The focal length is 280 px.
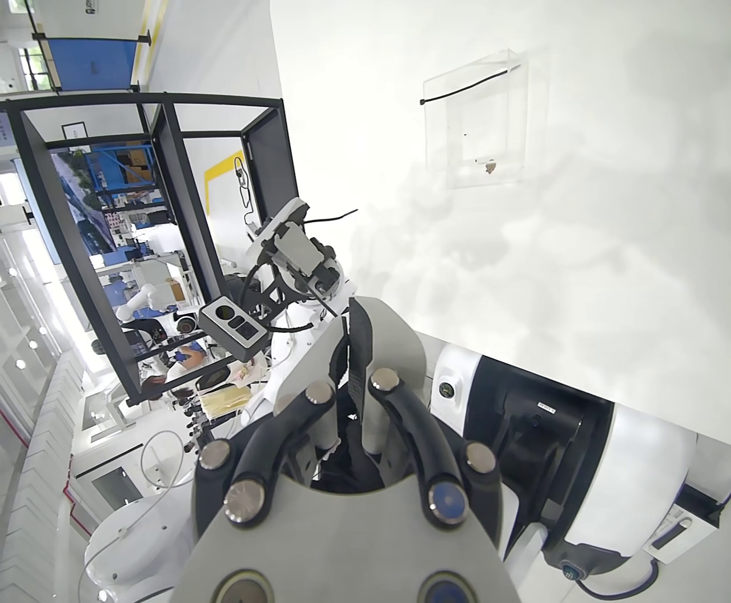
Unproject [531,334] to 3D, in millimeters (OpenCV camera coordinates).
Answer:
(212, 46, 331)

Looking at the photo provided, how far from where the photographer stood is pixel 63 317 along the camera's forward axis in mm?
3675

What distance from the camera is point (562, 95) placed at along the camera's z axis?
9.25 inches

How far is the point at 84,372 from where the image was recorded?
395.4cm

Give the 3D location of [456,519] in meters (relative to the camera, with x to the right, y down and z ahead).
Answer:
(0.020, 0.044, 0.053)

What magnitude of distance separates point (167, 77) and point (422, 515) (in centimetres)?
379.0

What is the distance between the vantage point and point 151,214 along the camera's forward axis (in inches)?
130.24

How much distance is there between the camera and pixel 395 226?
0.44 metres

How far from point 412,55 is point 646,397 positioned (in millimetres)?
466

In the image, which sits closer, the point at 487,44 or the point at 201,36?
the point at 487,44

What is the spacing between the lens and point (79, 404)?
372.3 centimetres

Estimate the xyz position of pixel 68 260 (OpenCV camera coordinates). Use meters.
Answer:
(-0.666, -0.084, 0.595)

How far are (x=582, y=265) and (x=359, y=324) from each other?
0.929 ft

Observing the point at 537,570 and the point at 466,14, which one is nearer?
the point at 466,14

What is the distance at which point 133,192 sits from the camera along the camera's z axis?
3.09 meters

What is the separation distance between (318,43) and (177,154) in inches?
20.73

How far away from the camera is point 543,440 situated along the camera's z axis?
0.68 m

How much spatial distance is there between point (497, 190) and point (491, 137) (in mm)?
58

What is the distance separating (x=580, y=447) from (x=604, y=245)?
2.026 feet

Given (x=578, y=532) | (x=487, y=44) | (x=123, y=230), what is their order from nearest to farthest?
(x=487, y=44) < (x=578, y=532) < (x=123, y=230)

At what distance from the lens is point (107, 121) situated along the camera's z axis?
2840 millimetres

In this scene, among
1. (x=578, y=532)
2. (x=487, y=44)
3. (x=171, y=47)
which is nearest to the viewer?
(x=487, y=44)

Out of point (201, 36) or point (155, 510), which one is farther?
point (201, 36)
